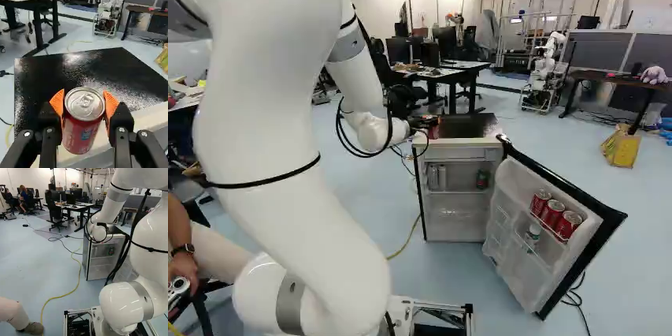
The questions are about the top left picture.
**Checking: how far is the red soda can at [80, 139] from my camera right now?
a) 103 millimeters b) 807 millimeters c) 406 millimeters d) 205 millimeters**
d

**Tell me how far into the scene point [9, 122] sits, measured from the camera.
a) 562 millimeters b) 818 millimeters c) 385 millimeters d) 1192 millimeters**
d

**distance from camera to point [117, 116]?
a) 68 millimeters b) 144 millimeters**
b

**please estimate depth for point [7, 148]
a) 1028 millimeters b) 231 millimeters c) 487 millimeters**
a

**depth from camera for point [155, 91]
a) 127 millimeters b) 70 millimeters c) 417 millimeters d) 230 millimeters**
c

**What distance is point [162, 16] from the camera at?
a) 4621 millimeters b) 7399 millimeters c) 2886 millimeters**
c

